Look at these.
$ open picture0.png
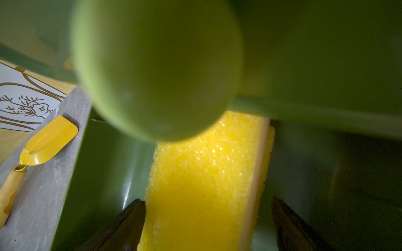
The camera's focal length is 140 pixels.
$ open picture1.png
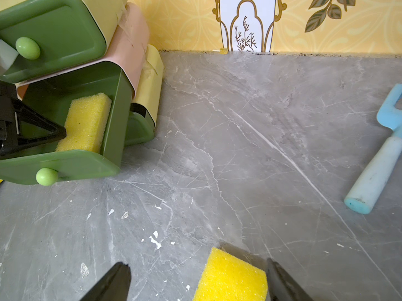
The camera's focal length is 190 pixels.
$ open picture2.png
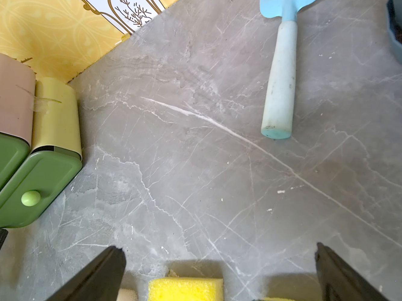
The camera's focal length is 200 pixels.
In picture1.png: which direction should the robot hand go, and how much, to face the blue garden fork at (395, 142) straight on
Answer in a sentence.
Correction is 25.0 centimeters to the right and 0.9 centimeters up.
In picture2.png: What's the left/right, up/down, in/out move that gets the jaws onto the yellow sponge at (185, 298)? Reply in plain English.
To get to the yellow sponge at (185, 298): 2.4 centimeters to the left, 9.9 centimeters down and 3.5 centimeters forward.
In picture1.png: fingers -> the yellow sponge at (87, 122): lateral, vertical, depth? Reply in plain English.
Should be 15.3 centimeters to the left, 2.1 centimeters up and 20.3 centimeters forward.
